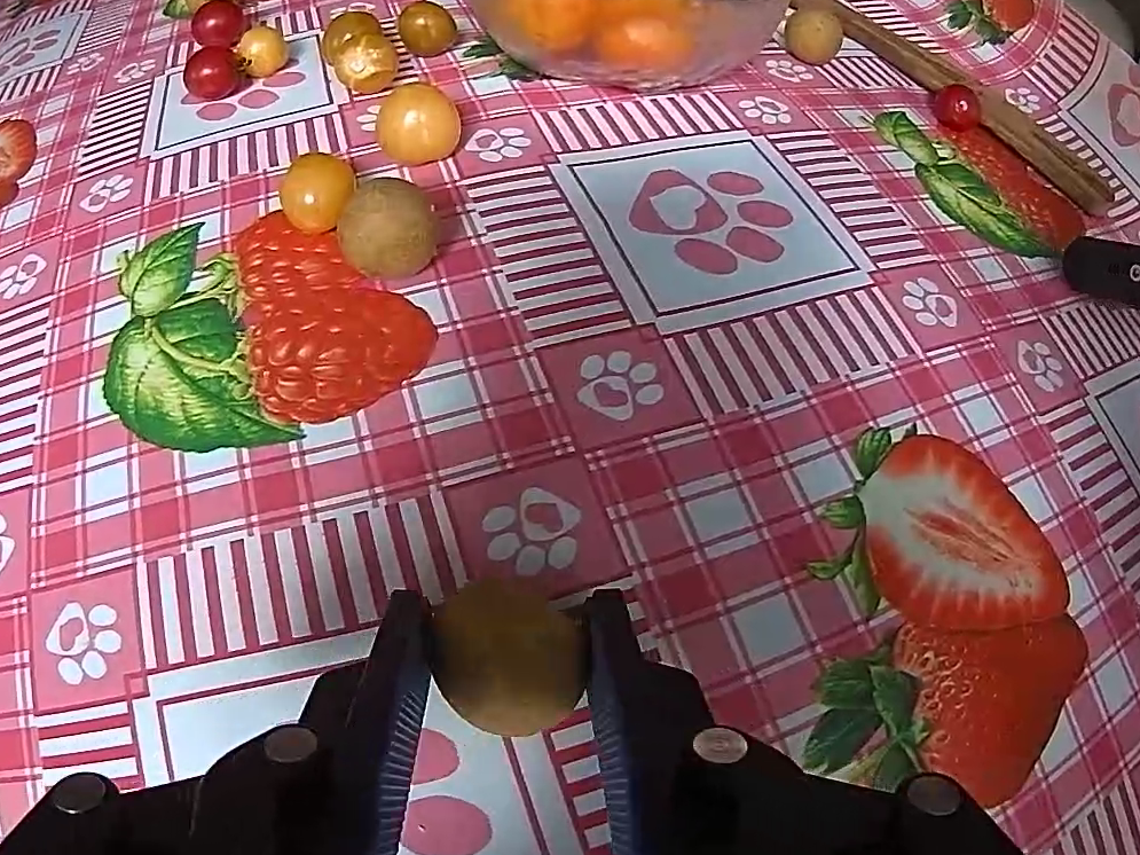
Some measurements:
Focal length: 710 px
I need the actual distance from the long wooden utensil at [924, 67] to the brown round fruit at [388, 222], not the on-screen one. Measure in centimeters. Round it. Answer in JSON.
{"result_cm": 24}
